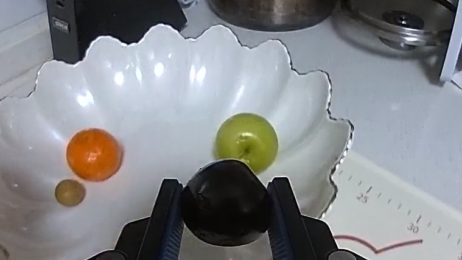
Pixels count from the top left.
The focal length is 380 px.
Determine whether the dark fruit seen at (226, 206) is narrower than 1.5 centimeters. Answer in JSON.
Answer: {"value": false}
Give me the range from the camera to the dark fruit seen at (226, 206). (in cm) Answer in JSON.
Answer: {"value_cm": 10.8}
